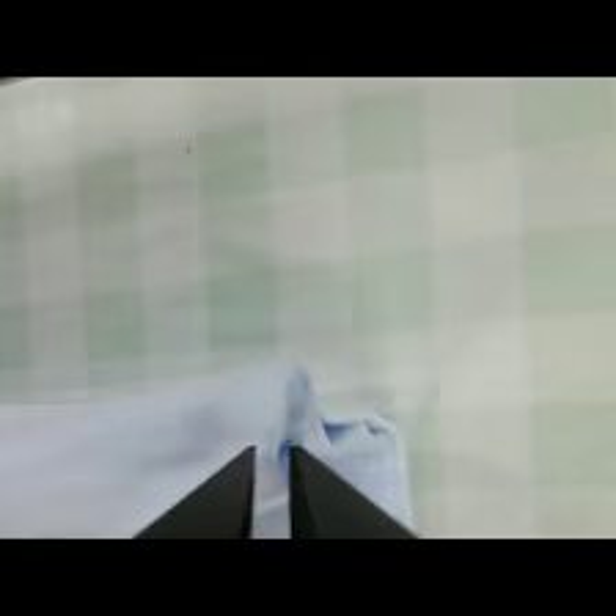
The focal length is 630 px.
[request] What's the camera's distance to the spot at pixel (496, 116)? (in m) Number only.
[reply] 0.285
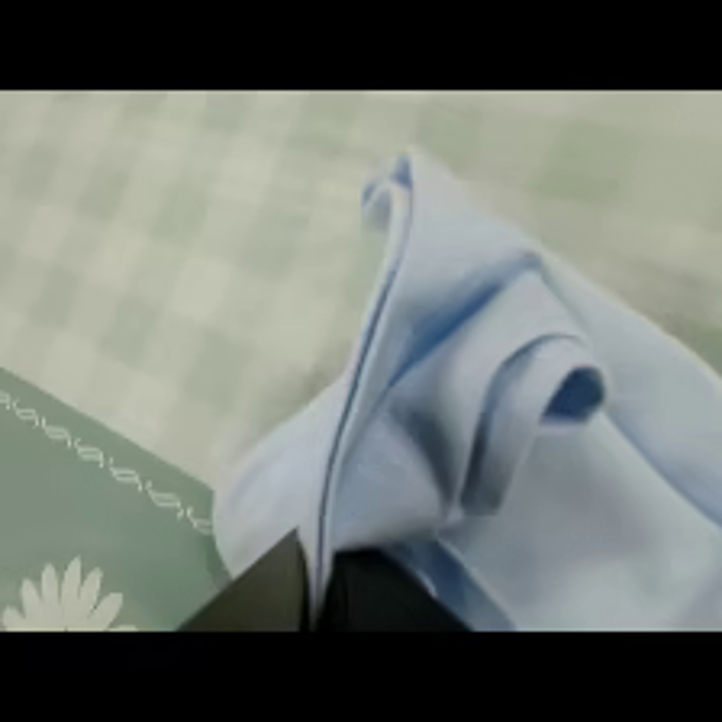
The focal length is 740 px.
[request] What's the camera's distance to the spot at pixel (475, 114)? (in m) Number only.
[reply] 0.383
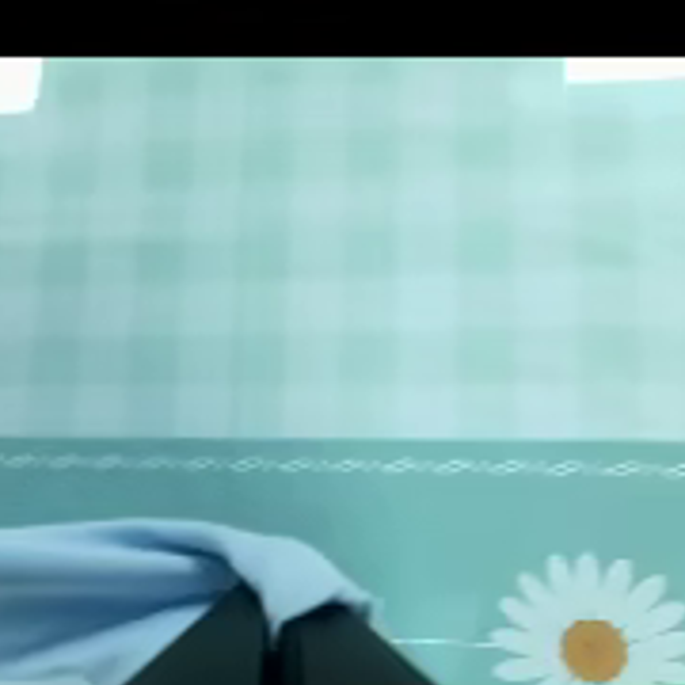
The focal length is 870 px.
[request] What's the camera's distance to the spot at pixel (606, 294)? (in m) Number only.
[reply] 0.598
